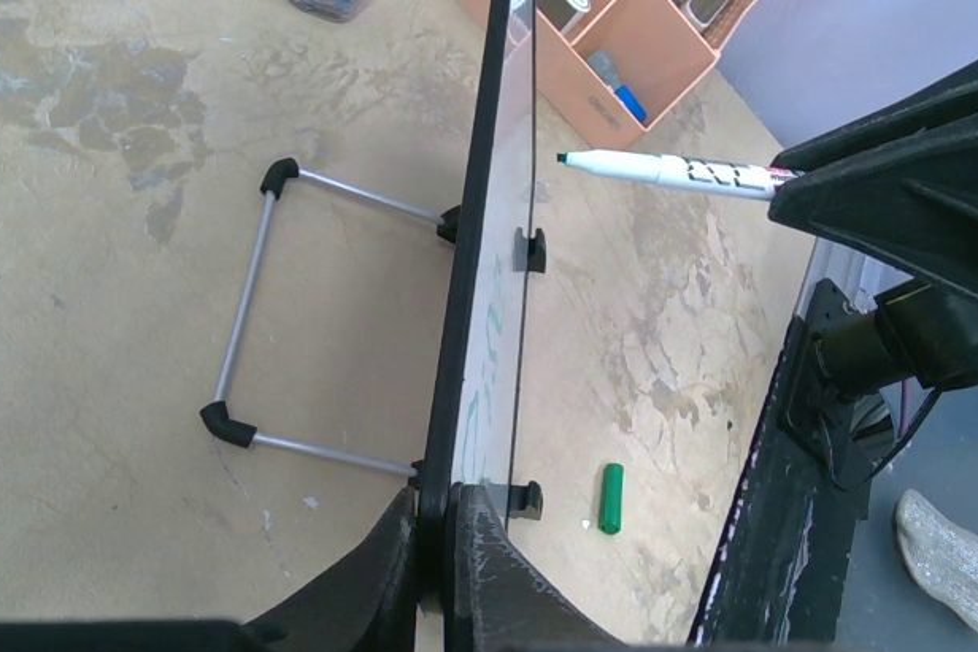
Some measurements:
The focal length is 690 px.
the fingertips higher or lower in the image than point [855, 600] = higher
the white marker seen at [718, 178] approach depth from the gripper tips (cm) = 11
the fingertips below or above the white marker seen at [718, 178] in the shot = below
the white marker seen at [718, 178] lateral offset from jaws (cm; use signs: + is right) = +8
